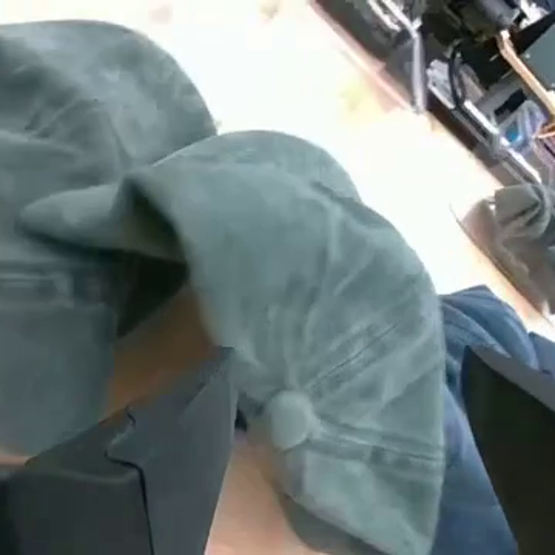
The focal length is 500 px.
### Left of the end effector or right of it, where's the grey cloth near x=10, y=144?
left

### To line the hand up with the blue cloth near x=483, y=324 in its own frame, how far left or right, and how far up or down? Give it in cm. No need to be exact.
11 cm to the right, 8 cm down

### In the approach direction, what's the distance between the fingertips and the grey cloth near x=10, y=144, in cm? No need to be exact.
7 cm

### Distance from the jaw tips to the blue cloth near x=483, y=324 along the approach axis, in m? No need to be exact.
0.19 m

